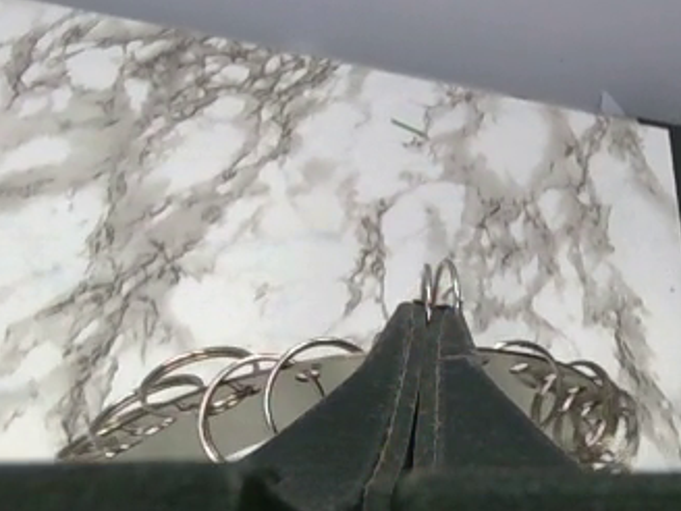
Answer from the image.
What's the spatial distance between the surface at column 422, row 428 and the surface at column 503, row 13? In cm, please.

60.0 centimeters.

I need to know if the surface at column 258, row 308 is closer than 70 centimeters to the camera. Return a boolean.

True

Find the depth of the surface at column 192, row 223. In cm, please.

51.0 centimeters.

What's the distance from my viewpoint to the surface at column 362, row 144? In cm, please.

57.6 centimeters.

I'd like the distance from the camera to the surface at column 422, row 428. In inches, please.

3.5 inches.

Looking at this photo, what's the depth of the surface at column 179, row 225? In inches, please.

20.0 inches.

